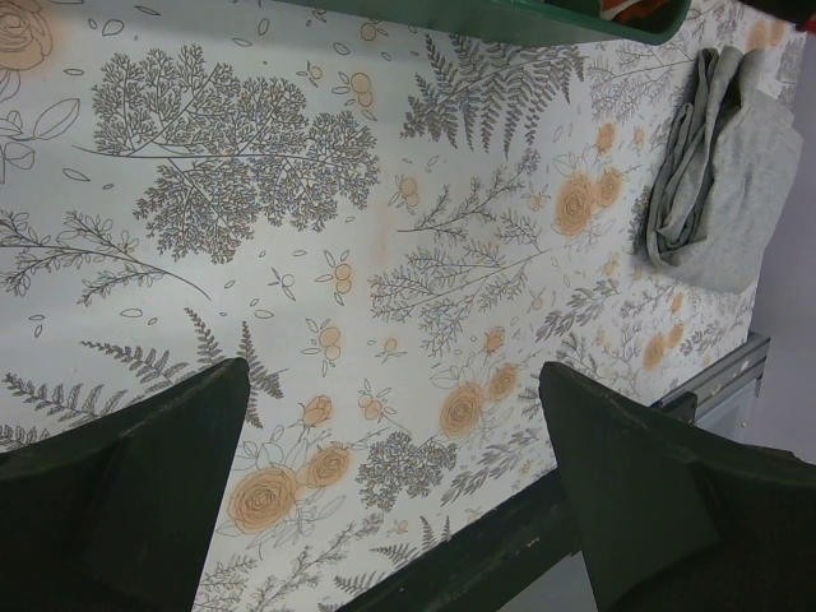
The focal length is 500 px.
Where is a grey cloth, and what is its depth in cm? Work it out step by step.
Location: (727, 175)
Edges: (690, 282), (763, 62)
Size in the image = √((763 − 690)² + (282 − 62)²) = 232 px
Actual size ≈ 18.6 cm
Depth = focal length × actual size ÷ size in the image = 500 × 18.6 ÷ 232 = 40.1 cm
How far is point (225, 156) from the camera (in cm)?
22.1
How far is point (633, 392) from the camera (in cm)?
49.9
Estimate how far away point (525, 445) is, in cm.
41.4
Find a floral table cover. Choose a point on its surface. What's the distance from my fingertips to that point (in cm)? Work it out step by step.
Where the fingertips would meet: pixel (393, 371), depth ≈ 14.9 cm
Floral table cover: pixel (389, 213), depth ≈ 27.8 cm
Forward = object depth − fingertip depth = 27.8 − 14.9 = 12.9 cm
Right of the fingertips ≈ -0.3 cm
Down from the fingertips ≈ -7.2 cm
Distance = √(forward² + right² + down²) = √(12.9² + (-0.3)² + (-7.2)²) = 14.8 cm
